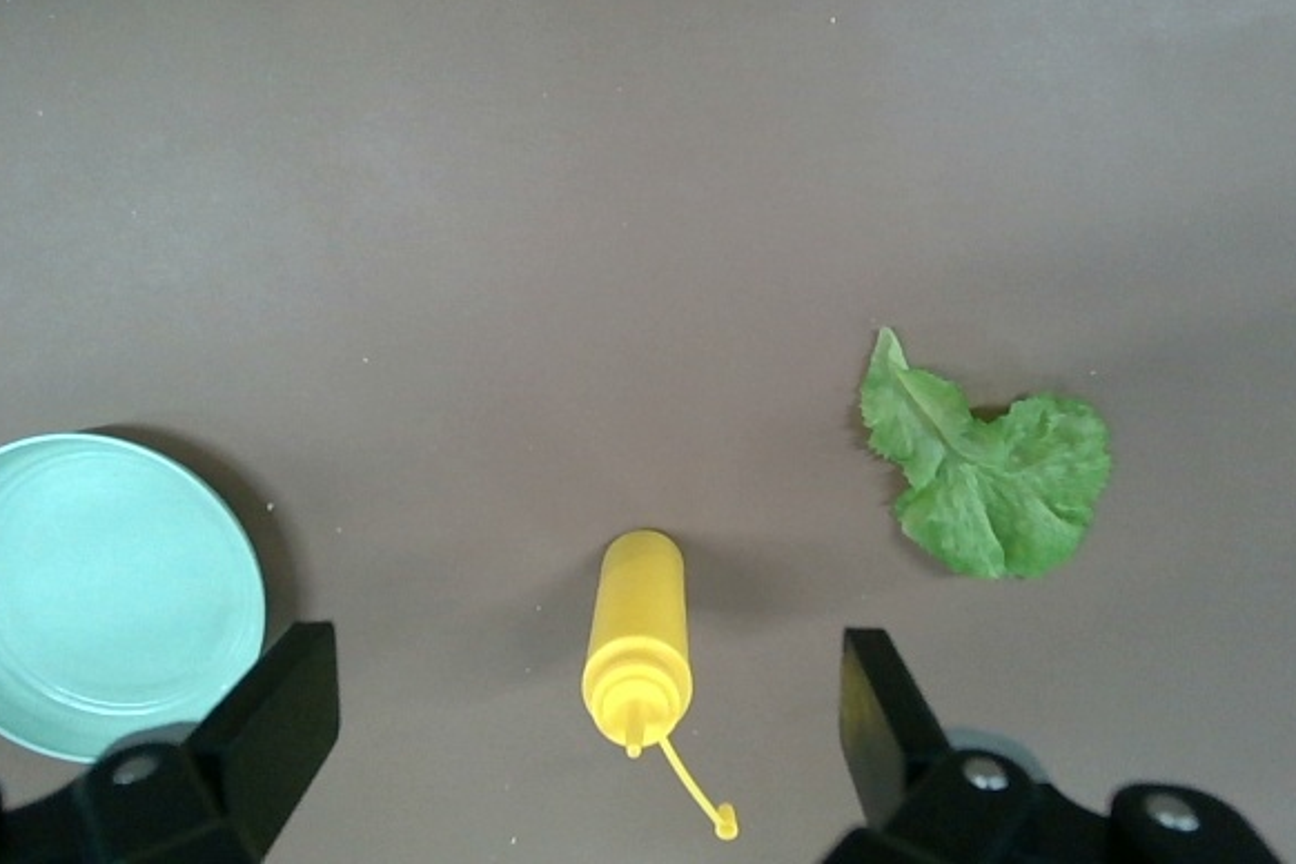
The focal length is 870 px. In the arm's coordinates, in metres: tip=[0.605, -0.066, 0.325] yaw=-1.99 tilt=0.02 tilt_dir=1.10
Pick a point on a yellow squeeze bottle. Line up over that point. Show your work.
Yellow squeeze bottle: pixel (635, 673)
Going straight down, the gripper lands at: (638, 372)
Offset right in the image ≈ 0.001 m
Offset up in the image ≈ -0.106 m
Image right, in the arm's axes = (cos(yaw), sin(yaw)) = (cos(-1.99), sin(-1.99)) = (-0.407, -0.913)
Image up, in the arm's axes = (-sin(yaw), cos(yaw)) = (0.913, -0.407)
Move = offset right * image right + offset up * image up = 0.001 * (-0.407, -0.913) + (-0.106) * (0.913, -0.407) = (-0.097, 0.042) m
New position = tip + move = (0.605, -0.066) + (-0.097, 0.042) = (0.508, -0.024) m
Distance to move = sqrt((-0.097)^2 + 0.042^2) = 0.106 m
Lined up before the move (within 0.02 m)? 0.106 >= 0.02, so no
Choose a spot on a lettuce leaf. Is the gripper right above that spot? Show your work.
Lettuce leaf: pixel (1000, 495)
Going straight down, the gripper lands at: (638, 372)
Offset right in the image ≈ 0.205 m
Offset up in the image ≈ -0.073 m
Image right, in the arm's axes = (cos(yaw), sin(yaw)) = (cos(-1.99), sin(-1.99)) = (-0.407, -0.913)
Image up, in the arm's axes = (-sin(yaw), cos(yaw)) = (0.913, -0.407)
Move = offset right * image right + offset up * image up = 0.205 * (-0.407, -0.913) + (-0.073) * (0.913, -0.407) = (-0.150, -0.157) m
New position = tip + move = (0.605, -0.066) + (-0.150, -0.157) = (0.455, -0.223) m
Distance to move = sqrt((-0.150)^2 + (-0.157)^2) = 0.217 m
Lined up (within 0.02 m)? 0.217 >= 0.02, so no
